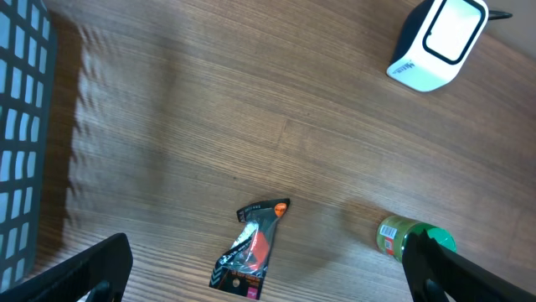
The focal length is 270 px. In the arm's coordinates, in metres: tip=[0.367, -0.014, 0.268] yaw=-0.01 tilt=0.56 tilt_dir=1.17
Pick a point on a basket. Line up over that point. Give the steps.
Basket: at (17, 126)
Spot straight below the gripper: (218, 187)
Gap right in the image ≈ -0.187 m
Gap up in the image ≈ 0.063 m
Image right, in the arm's axes = (cos(yaw), sin(yaw)) = (cos(-0.01), sin(-0.01)) = (1.000, -0.010)
Image up, in the arm's axes = (-sin(yaw), cos(yaw)) = (0.010, 1.000)
Move = gap right * image right + gap up * image up = -0.187 * (1.000, -0.010) + 0.063 * (0.010, 1.000) = (-0.186, 0.065) m
Target = tip + move = (0.367, -0.014) + (-0.186, 0.065) = (0.181, 0.051) m
Length of the move = sqrt((-0.186)^2 + 0.065^2) = 0.197 m
Already lined up (within 0.02 m)? 0.197 >= 0.02, so no
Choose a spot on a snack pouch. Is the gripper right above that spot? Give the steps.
Snack pouch: at (250, 251)
Spot straight below the gripper: (218, 187)
Gap right in the image ≈ 0.041 m
Gap up in the image ≈ -0.081 m
Image right, in the arm's axes = (cos(yaw), sin(yaw)) = (cos(-0.01), sin(-0.01)) = (1.000, -0.010)
Image up, in the arm's axes = (-sin(yaw), cos(yaw)) = (0.010, 1.000)
Move = gap right * image right + gap up * image up = 0.041 * (1.000, -0.010) + (-0.081) * (0.010, 1.000) = (0.040, -0.081) m
Target = tip + move = (0.367, -0.014) + (0.040, -0.081) = (0.407, -0.095) m
Length of the move = sqrt(0.040^2 + (-0.081)^2) = 0.090 m
Lined up (within 0.02 m)? 0.090 >= 0.02, so no
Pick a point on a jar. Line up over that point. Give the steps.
Jar: at (391, 235)
Spot straight below the gripper: (218, 187)
Gap right in the image ≈ 0.244 m
Gap up in the image ≈ -0.069 m
Image right, in the arm's axes = (cos(yaw), sin(yaw)) = (cos(-0.01), sin(-0.01)) = (1.000, -0.010)
Image up, in the arm's axes = (-sin(yaw), cos(yaw)) = (0.010, 1.000)
Move = gap right * image right + gap up * image up = 0.244 * (1.000, -0.010) + (-0.069) * (0.010, 1.000) = (0.243, -0.071) m
Target = tip + move = (0.367, -0.014) + (0.243, -0.071) = (0.610, -0.085) m
Length of the move = sqrt(0.243^2 + (-0.071)^2) = 0.253 m
Already lined up (within 0.02 m)? 0.253 >= 0.02, so no
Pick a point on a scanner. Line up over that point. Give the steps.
Scanner: at (435, 46)
Spot straight below the gripper: (218, 187)
Gap right in the image ≈ 0.297 m
Gap up in the image ≈ 0.201 m
Image right, in the arm's axes = (cos(yaw), sin(yaw)) = (cos(-0.01), sin(-0.01)) = (1.000, -0.010)
Image up, in the arm's axes = (-sin(yaw), cos(yaw)) = (0.010, 1.000)
Move = gap right * image right + gap up * image up = 0.297 * (1.000, -0.010) + 0.201 * (0.010, 1.000) = (0.299, 0.198) m
Target = tip + move = (0.367, -0.014) + (0.299, 0.198) = (0.666, 0.184) m
Length of the move = sqrt(0.299^2 + 0.198^2) = 0.359 m
Already lined up (within 0.02 m)? 0.359 >= 0.02, so no
